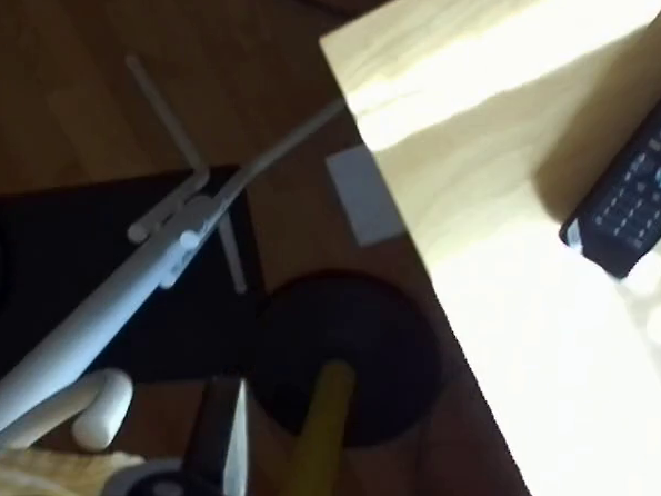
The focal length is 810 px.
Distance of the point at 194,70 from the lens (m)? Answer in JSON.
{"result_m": 1.325}

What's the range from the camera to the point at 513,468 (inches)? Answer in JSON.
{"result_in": 58.6}

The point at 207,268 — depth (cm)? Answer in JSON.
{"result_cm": 143.6}

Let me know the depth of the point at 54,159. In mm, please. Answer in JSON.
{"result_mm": 1409}

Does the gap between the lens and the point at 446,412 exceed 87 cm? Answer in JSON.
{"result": true}

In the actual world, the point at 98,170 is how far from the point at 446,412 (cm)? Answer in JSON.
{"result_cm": 74.7}

